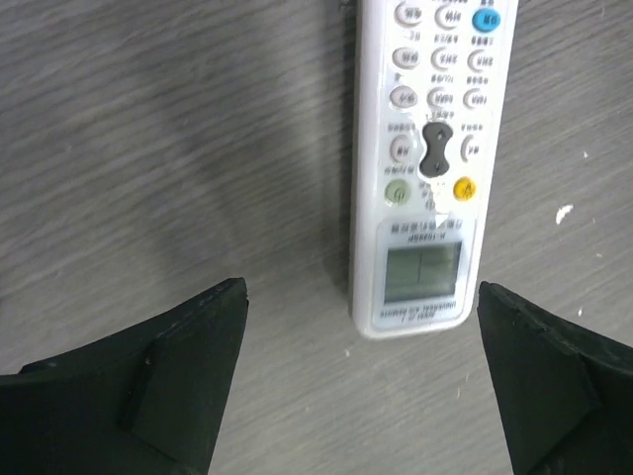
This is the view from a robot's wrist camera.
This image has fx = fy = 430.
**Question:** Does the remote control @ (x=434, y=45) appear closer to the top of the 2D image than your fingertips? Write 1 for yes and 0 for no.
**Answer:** 1.

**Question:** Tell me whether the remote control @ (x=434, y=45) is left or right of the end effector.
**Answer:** Right, that's it.

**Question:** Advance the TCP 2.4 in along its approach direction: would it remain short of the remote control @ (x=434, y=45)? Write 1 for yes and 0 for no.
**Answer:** 0

